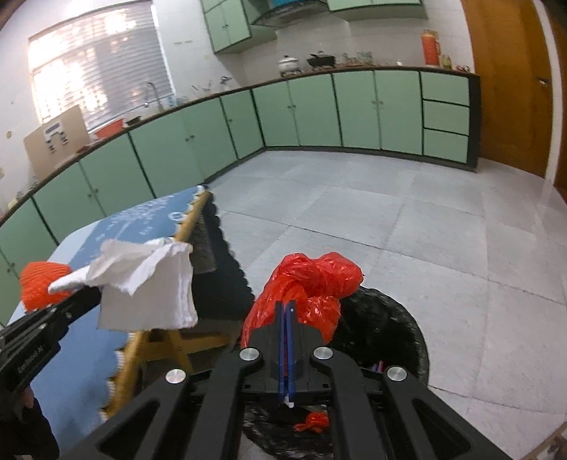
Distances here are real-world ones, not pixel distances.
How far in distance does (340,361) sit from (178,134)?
2084 mm

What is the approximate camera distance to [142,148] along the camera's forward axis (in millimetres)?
1525

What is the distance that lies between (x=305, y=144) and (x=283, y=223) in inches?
51.52

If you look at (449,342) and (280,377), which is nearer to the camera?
(280,377)

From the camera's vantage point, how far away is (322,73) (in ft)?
5.604

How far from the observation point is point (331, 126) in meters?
1.987

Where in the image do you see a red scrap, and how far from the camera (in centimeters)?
[315,421], 38.9 centimeters

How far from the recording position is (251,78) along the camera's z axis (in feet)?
8.824

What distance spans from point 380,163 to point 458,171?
65.7 cm

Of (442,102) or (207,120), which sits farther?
(207,120)

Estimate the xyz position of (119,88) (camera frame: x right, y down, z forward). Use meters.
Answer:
(-1.573, -1.411, 1.578)

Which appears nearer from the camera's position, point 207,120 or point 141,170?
point 141,170

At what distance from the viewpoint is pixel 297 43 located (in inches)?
81.60

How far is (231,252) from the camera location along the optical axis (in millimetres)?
645

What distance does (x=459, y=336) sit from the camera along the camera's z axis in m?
0.548

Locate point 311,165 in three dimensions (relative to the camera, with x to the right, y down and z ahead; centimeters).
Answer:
(23.0, -54.2, 192.5)

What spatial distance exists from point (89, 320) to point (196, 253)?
38.7 cm

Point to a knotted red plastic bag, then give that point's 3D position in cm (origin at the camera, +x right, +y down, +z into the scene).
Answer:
(311,285), at (1.7, 3.4, 14.2)

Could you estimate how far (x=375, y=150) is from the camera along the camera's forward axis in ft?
6.133

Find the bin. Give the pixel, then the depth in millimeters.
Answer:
[392,331], 381 millimeters
